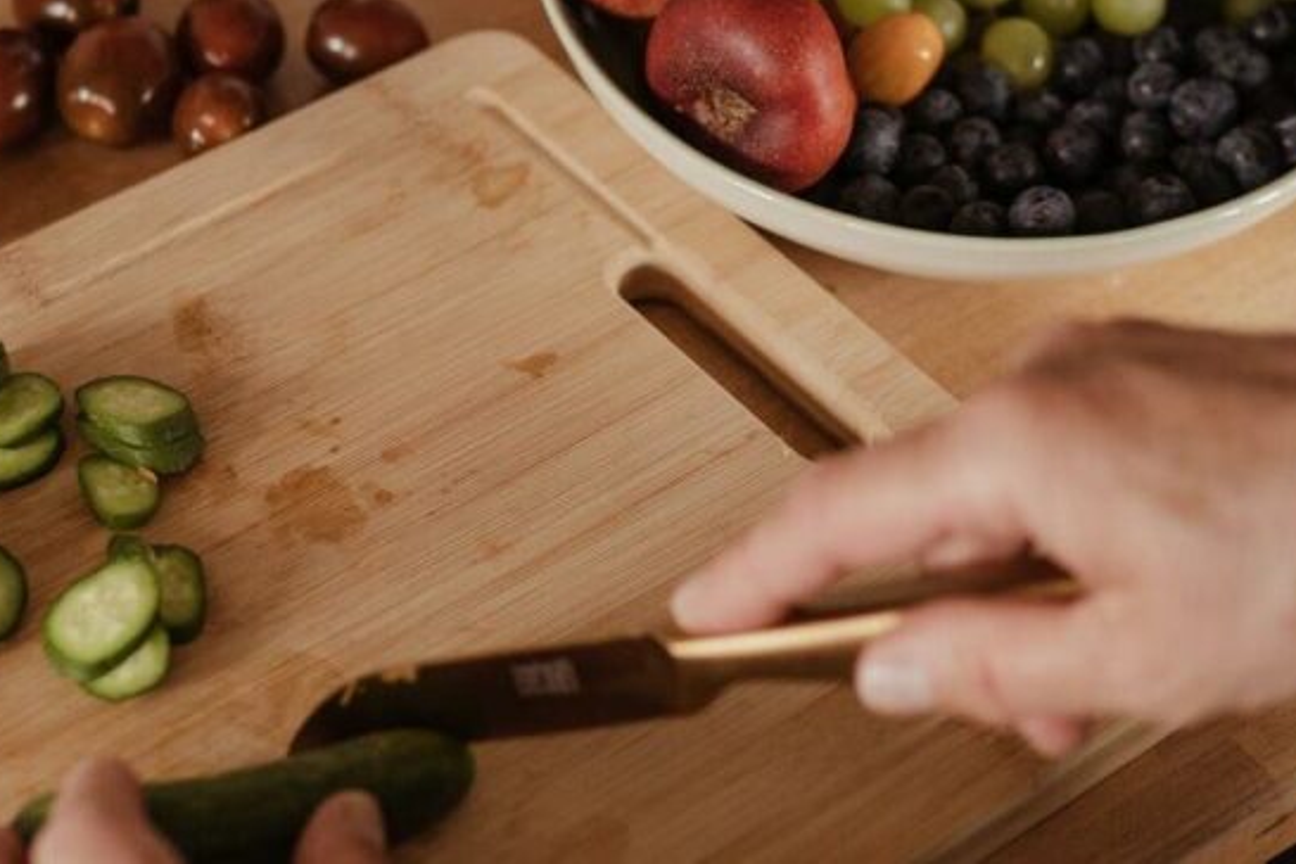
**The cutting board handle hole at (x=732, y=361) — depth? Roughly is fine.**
38 inches.

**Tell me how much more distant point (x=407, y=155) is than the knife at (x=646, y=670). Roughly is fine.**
8 inches.

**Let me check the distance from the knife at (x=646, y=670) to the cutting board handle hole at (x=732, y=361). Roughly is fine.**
7 inches.

